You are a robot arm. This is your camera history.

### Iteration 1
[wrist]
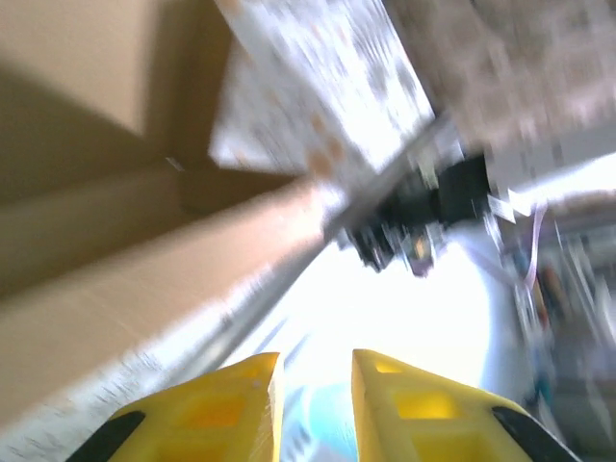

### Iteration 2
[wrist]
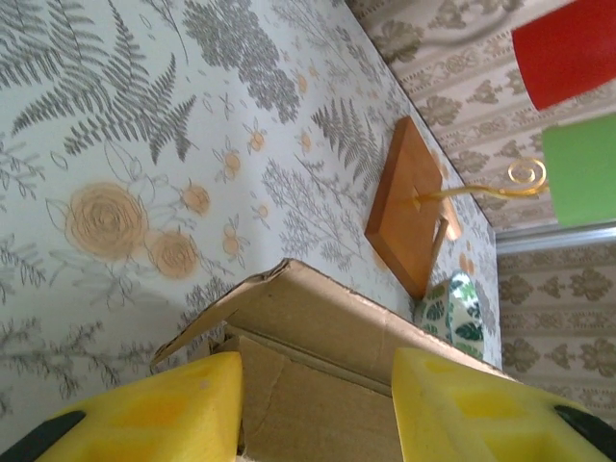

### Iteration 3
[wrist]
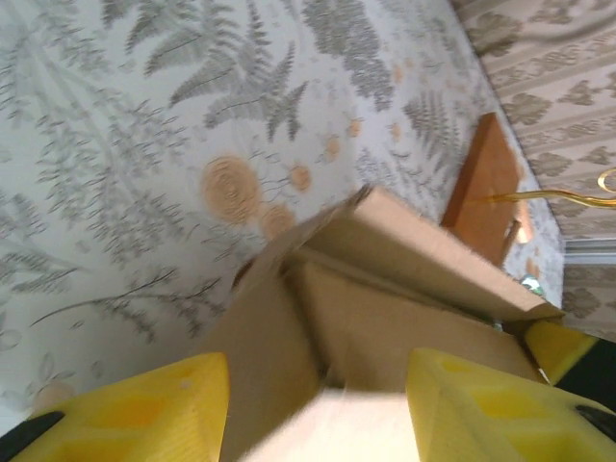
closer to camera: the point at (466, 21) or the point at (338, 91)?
The point at (338, 91)
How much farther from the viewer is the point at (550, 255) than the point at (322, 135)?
43.4 cm
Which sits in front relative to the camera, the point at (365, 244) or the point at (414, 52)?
The point at (365, 244)
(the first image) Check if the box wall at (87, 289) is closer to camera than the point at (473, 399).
Nope
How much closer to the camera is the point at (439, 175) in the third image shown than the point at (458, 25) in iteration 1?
21.3 cm
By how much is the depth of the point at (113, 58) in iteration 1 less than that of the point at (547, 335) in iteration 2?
53.9 cm
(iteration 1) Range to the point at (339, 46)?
51.2 cm
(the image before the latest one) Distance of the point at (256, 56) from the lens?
30.7 cm
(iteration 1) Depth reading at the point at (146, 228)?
28.4 cm
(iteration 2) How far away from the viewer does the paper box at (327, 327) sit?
11.0 cm
